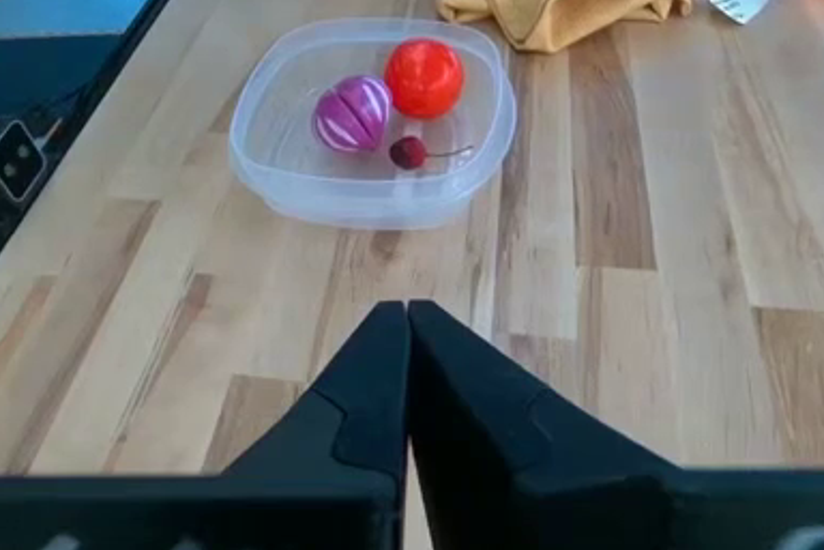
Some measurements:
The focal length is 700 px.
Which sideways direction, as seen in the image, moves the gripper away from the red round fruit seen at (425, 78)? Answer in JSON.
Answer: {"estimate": "left"}
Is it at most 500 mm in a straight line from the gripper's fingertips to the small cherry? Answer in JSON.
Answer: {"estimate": true}
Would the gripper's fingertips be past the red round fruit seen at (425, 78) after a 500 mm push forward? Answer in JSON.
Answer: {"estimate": true}
